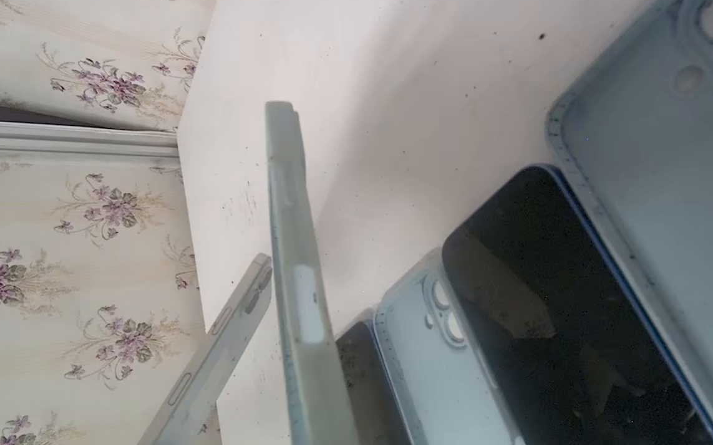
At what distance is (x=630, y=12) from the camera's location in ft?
0.50

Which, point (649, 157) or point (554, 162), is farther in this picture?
point (554, 162)

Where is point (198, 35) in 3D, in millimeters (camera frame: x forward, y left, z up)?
(601, 222, 243)

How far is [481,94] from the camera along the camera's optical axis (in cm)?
20.5

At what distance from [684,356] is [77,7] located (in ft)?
2.26

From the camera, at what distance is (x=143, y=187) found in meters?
0.76

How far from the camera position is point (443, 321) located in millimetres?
227

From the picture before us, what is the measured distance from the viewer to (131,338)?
66.6 centimetres

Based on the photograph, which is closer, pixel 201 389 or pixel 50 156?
pixel 201 389

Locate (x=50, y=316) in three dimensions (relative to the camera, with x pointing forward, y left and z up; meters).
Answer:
(0.621, 0.466, -0.136)

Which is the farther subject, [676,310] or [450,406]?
[450,406]

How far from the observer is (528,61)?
0.605 feet

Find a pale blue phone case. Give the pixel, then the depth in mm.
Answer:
(301, 296), 101 mm

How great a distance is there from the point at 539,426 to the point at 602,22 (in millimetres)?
151

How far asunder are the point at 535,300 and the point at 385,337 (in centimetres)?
11.2

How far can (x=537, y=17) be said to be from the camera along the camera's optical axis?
0.18 meters

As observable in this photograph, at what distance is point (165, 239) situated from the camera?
2.456 ft

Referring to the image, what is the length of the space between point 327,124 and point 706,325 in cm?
25.0
